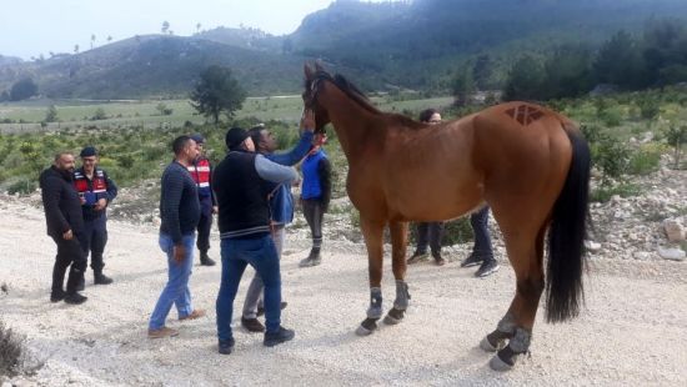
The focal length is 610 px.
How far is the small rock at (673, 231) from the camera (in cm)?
761.7
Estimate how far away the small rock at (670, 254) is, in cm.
716.8
